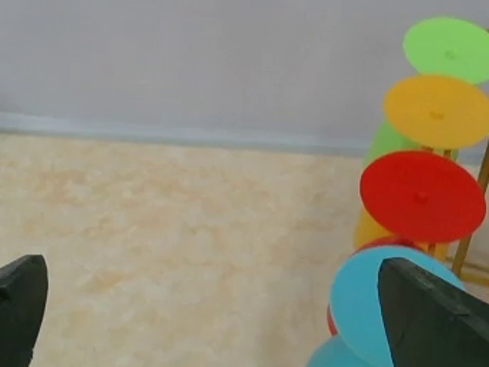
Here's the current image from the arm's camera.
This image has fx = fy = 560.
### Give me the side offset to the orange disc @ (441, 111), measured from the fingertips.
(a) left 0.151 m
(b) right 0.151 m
b

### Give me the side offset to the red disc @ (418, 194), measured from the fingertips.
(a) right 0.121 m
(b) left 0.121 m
a

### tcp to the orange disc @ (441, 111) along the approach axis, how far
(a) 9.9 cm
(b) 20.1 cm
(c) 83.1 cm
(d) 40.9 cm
b

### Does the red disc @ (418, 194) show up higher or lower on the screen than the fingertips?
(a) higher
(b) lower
a

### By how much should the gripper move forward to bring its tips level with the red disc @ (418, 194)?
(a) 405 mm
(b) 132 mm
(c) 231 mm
b

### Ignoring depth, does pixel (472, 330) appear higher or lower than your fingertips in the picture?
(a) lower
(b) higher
a

